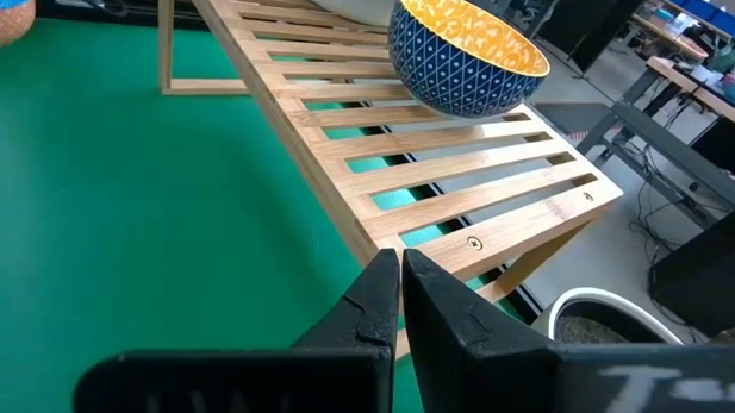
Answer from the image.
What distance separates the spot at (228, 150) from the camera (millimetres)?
431 millimetres
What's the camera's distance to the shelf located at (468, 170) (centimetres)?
25.2 centimetres
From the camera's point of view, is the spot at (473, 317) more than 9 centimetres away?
no
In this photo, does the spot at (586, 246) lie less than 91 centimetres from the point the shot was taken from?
no
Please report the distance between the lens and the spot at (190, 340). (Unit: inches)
11.1 inches
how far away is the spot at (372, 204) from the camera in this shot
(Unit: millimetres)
199 millimetres
